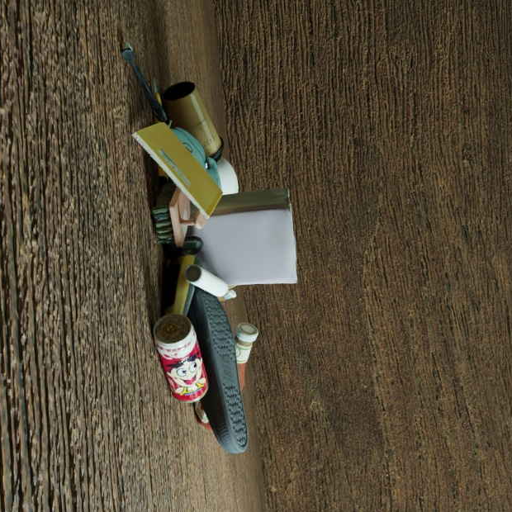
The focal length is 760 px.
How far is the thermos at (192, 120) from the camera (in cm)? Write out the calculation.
Opposite edges: (178, 82), (212, 156)
Real size across the line of sight ≈ 14.2 cm
Size in the image = √((212 − 178)² + (156 − 82)²) = 81 px
Depth = focal length × real size / size in the image = 760 × 14.2 / 81 = 133.2 cm
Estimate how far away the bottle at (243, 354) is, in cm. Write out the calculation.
Opposite edges: (255, 326), (205, 428)
Real size across the line of sight ≈ 18.4 cm
Size in the image = √((255 − 205)² + (428 − 326)²) = 114 px
Depth = focal length × real size / size in the image = 760 × 18.4 / 114 = 122.7 cm
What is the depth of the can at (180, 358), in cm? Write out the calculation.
Opposite edges: (169, 313), (192, 402)
Real size across the line of sight ≈ 12.0 cm
Size in the image = √((192 − 169)² + (402 − 313)²) = 92 px
Depth = focal length × real size / size in the image = 760 × 12.0 / 92 = 99.1 cm
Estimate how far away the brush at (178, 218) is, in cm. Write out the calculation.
Opposite edges: (161, 188), (201, 227)
Real size across the line of sight ≈ 8.1 cm
Size in the image = √((201 − 161)² + (227 − 188)²) = 56 px
Depth = focal length × real size / size in the image = 760 × 8.1 / 56 = 109.9 cm
